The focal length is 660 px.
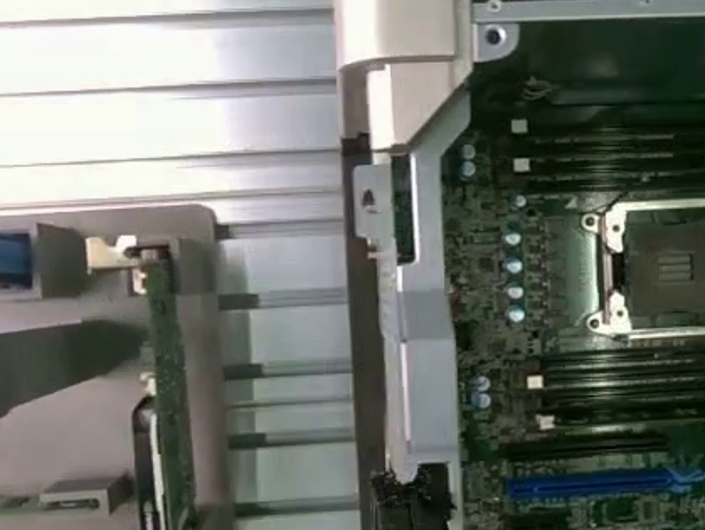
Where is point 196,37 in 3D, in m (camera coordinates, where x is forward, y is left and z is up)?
(0.383, 0.088, 0.128)

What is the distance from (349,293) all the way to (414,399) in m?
0.161

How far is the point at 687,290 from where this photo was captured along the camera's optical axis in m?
0.358

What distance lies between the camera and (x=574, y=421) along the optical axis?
13.98 inches

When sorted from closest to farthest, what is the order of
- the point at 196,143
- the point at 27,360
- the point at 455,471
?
the point at 455,471 < the point at 27,360 < the point at 196,143

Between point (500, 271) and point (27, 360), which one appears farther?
point (500, 271)

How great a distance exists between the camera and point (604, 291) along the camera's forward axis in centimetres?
35.7

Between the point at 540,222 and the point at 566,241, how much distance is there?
17 millimetres

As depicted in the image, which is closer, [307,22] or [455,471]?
[455,471]

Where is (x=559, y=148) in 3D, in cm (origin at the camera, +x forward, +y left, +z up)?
(35.8, -11.2, 6.3)

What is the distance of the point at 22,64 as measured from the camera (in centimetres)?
38.3

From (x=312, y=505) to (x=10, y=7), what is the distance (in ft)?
1.081

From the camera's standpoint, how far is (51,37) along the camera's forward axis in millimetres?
383

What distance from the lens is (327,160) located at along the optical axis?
380 millimetres

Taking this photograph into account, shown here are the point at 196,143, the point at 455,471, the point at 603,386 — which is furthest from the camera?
the point at 196,143

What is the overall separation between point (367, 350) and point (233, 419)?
8.9cm

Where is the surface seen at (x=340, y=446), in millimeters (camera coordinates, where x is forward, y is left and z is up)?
(376, 7, -105)

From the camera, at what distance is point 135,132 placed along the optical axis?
0.382 metres

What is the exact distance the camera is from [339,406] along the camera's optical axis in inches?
14.84

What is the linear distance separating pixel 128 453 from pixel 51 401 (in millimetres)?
52

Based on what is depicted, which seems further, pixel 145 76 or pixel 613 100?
pixel 145 76

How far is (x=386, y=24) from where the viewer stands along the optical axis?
0.693ft

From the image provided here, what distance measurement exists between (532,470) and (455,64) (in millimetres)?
237
